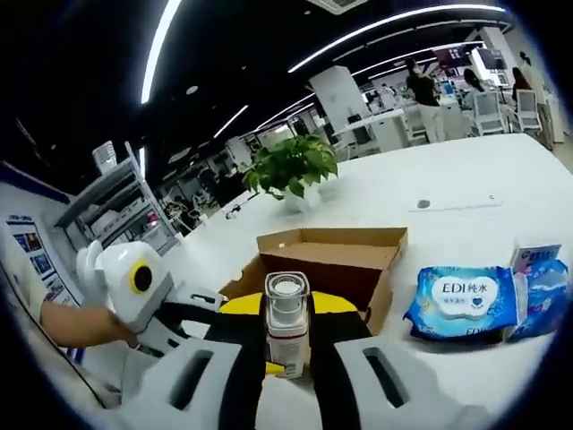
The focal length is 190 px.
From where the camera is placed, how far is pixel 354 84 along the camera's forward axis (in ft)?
13.837

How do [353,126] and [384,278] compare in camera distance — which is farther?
[353,126]

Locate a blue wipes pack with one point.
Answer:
(464, 299)

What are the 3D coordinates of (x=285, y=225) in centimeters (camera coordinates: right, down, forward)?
(-0.9, 5.1, 72.6)

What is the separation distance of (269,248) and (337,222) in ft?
0.765

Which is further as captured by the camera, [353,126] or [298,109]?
[298,109]

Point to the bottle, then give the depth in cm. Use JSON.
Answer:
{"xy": [286, 313], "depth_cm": 10.3}

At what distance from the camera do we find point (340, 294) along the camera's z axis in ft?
0.987

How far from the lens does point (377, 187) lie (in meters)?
0.625

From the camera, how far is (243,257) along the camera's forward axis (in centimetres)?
65.6

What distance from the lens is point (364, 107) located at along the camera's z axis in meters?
4.438

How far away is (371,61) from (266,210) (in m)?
6.177

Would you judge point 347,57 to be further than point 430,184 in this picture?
Yes

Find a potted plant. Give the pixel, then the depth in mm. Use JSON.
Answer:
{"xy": [291, 166], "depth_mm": 643}

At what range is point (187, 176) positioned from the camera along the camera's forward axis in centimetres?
568.7

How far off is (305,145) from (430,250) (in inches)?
20.87

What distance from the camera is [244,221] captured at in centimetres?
101.2

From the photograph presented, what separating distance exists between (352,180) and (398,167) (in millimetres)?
221

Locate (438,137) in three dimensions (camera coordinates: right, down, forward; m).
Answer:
(2.045, -1.011, 1.804)

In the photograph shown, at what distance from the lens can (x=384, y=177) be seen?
0.663m
